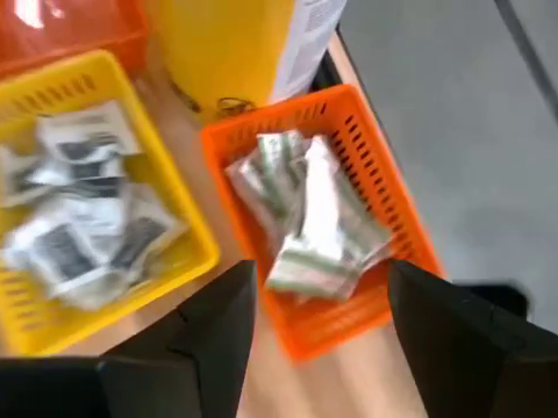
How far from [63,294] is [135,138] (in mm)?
110

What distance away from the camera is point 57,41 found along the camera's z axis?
286 mm

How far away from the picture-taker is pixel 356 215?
0.878 feet

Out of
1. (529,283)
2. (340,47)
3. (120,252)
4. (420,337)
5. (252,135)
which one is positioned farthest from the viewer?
(529,283)

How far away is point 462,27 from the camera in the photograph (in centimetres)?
142.4

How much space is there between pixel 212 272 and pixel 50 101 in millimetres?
153

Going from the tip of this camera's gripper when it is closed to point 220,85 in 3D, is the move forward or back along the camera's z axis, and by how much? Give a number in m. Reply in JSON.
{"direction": "forward", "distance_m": 0.108}

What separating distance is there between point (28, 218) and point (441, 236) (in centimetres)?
121.3

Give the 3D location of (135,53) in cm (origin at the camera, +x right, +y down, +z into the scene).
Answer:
(-9.8, -10.7, 26.0)

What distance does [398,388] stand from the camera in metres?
0.273

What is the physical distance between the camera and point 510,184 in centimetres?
131.9

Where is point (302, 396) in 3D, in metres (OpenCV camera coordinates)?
(0.017, 0.131, 0.263)

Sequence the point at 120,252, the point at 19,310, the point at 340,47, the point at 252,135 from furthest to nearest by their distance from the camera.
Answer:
the point at 340,47, the point at 252,135, the point at 120,252, the point at 19,310

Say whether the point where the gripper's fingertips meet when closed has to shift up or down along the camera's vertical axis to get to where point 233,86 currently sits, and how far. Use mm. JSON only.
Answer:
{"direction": "up", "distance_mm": 88}

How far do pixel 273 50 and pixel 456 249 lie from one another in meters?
1.218

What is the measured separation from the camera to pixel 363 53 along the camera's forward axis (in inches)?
51.99

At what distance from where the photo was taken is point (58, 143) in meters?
0.242

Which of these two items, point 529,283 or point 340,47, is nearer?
point 340,47

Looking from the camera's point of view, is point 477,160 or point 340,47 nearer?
point 340,47

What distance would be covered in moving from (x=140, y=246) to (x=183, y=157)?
0.257 feet

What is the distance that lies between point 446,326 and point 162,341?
53 mm

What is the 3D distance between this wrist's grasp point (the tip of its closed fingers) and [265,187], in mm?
157

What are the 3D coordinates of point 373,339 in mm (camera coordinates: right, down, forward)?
(71, 97, 277)

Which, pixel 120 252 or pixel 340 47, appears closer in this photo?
pixel 120 252

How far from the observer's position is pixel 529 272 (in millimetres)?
1261

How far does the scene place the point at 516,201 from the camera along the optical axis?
1309 mm

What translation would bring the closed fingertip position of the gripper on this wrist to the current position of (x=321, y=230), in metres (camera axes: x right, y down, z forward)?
(0.014, -0.004, 0.138)
